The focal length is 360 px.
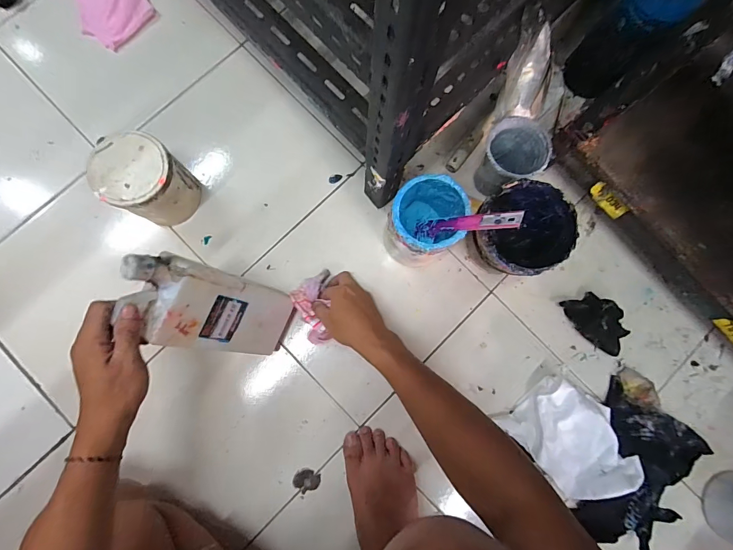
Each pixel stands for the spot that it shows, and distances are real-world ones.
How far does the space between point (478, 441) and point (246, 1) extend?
1.944ft

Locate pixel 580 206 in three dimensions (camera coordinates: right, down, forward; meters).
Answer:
(0.369, -0.118, 0.625)

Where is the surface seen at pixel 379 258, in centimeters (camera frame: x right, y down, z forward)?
(2.2, -2.8, 60.5)

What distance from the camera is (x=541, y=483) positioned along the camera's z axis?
34.8cm

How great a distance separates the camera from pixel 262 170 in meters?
0.59

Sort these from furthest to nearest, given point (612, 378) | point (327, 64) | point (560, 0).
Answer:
point (612, 378)
point (560, 0)
point (327, 64)

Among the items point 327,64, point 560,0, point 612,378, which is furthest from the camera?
point 612,378

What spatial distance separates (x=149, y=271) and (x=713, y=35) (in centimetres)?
56.6

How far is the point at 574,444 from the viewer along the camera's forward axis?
54.4 cm

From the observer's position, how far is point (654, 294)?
0.60 meters

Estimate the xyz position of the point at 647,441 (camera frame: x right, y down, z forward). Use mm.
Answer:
(428, 254, 552)

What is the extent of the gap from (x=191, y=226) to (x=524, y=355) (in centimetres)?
57.8

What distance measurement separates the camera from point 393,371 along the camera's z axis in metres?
0.44

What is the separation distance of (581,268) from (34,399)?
905mm

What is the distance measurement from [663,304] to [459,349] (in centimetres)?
34.6

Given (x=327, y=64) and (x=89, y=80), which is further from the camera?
(x=89, y=80)

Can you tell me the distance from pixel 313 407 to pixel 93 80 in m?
0.65

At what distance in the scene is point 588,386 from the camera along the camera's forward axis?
0.58m

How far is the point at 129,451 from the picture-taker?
0.52 metres

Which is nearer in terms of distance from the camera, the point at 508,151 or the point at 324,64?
the point at 324,64

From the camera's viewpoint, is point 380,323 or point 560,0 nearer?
point 380,323

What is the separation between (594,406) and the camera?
54.6cm

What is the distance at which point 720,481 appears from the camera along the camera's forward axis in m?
0.56
